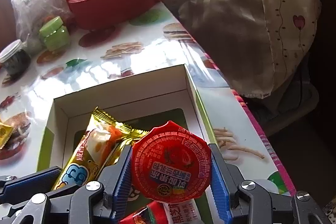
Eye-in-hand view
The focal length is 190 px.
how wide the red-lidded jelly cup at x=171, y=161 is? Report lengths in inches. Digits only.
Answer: 1.8
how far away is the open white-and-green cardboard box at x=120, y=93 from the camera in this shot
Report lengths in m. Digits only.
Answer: 0.191
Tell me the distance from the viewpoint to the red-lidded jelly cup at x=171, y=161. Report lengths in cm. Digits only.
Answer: 10.0
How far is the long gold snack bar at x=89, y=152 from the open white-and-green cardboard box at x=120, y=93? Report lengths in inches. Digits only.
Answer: 3.2
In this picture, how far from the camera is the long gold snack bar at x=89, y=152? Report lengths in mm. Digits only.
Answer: 123
